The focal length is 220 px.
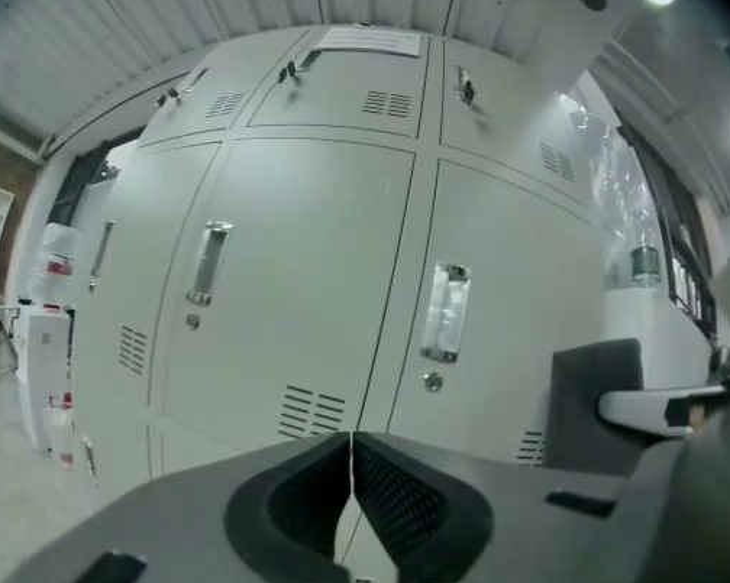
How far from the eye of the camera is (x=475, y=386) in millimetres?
211

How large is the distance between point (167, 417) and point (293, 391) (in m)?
0.20

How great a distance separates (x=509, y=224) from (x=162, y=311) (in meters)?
0.46

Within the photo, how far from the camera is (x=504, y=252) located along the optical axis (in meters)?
0.24

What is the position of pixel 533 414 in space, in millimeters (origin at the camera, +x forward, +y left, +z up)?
(204, -207, -140)

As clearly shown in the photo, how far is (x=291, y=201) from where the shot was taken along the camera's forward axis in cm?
24.9

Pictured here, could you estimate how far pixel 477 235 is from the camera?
0.24 m

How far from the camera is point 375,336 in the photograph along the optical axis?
220 mm

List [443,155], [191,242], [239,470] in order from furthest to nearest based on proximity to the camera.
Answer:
[443,155], [191,242], [239,470]

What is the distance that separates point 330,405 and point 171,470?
10.80 inches

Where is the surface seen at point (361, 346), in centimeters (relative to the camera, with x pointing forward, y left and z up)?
(21.8, 0.3, -5.6)

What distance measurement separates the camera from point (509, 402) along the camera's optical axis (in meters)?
0.21

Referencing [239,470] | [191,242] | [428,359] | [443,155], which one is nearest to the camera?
[239,470]

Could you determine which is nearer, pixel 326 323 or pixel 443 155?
pixel 326 323

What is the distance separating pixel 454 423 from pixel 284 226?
29.3 centimetres

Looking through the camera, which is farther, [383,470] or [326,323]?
[326,323]

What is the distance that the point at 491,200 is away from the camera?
25.5 cm

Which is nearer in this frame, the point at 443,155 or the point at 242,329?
the point at 242,329

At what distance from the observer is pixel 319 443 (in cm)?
8.3

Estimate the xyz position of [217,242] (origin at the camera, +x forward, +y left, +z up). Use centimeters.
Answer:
(24.0, 18.2, 6.7)

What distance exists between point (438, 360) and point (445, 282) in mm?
84

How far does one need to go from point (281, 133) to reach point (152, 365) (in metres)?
0.37

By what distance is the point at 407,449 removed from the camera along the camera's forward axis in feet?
0.26
